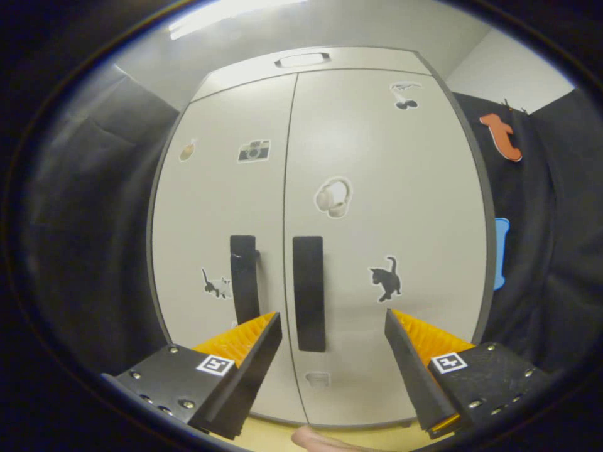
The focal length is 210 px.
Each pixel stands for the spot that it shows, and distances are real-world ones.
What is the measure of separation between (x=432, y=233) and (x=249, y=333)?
22.8 cm

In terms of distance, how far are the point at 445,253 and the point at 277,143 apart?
0.284m

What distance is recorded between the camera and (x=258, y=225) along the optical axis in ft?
0.851

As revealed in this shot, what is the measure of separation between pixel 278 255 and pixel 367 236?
0.113 m

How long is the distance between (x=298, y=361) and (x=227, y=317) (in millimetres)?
130

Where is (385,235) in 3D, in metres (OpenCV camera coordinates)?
(0.098, 0.012, 0.222)

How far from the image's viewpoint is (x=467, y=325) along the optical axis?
0.586 feet

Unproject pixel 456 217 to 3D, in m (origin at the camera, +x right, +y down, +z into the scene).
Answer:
(0.196, -0.014, 0.201)

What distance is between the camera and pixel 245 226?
26.4 cm

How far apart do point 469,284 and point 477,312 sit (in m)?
0.057

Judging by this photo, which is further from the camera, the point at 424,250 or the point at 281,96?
the point at 281,96

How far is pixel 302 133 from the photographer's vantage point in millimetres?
261

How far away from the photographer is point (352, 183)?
0.237 meters

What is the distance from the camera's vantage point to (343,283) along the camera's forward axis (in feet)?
0.750

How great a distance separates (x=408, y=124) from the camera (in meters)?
0.227

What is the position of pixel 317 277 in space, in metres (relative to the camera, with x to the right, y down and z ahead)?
(0.015, 0.059, 0.200)

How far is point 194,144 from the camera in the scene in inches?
12.38

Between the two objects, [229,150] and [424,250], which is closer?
[424,250]

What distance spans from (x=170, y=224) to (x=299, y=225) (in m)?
0.243

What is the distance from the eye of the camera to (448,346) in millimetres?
70
